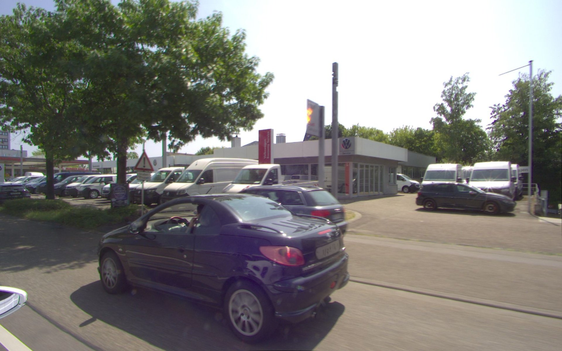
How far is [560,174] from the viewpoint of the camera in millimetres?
43053

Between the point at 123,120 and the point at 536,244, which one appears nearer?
the point at 536,244

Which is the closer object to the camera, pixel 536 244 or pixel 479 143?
pixel 536 244

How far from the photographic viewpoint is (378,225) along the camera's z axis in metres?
10.8

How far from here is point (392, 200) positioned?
20.6 metres

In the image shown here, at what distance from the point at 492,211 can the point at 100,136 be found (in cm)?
1838

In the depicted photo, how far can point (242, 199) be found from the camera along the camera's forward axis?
325 centimetres

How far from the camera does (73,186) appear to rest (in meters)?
25.5

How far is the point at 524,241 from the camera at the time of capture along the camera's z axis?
7.94 meters

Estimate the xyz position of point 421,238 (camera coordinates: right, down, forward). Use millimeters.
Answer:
(4147, 1644, 8475)

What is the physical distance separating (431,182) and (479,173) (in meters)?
2.86

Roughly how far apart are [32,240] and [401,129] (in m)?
66.9

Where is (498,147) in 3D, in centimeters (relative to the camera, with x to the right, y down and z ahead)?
(3460, -509, 4581)

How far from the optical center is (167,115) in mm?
10051

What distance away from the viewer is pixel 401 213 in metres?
14.4

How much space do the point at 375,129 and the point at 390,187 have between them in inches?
1893

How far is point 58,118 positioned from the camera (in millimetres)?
15065

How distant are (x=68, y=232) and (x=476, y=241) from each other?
12380 mm

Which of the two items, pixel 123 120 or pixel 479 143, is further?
pixel 479 143

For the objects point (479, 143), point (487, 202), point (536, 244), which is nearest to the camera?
point (536, 244)

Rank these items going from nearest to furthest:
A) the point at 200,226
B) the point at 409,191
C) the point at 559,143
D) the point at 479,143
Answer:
the point at 200,226 → the point at 409,191 → the point at 559,143 → the point at 479,143

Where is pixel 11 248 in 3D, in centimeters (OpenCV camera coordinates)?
(-655, 158, 698)

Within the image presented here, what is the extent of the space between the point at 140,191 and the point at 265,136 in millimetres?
8014
